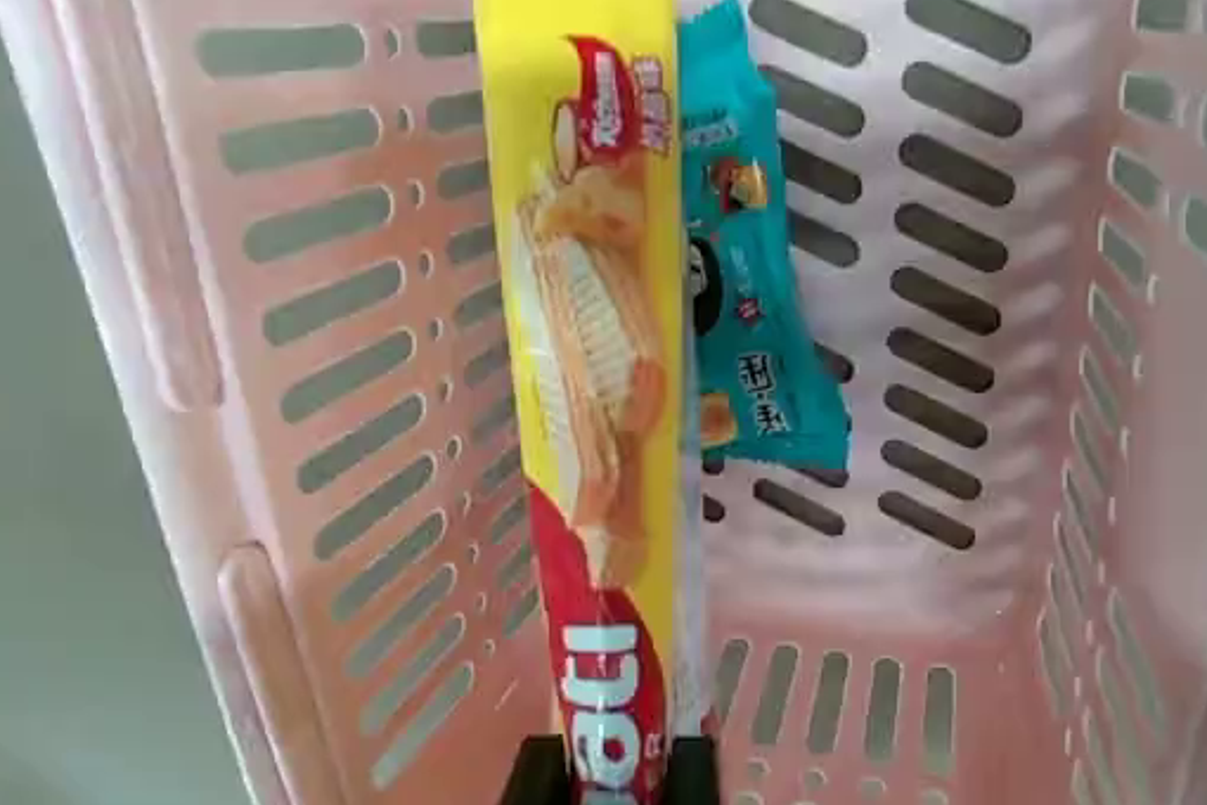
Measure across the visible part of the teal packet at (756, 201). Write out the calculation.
Real span ≈ 12.0 cm
Opposite edges: (742, 9), (777, 462)
Apparent span = √((777 - 742)² + (462 - 9)²) = 454 px
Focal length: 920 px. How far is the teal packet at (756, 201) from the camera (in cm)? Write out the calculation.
Depth = focal length × real span / apparent span = 920 × 12.0 / 454 = 24.3 cm
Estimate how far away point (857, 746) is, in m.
0.27
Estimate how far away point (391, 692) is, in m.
0.23
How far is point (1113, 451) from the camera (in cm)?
20.7
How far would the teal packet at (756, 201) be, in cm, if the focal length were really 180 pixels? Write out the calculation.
Depth = focal length × real span / apparent span = 180 × 12.0 / 454 = 4.8 cm
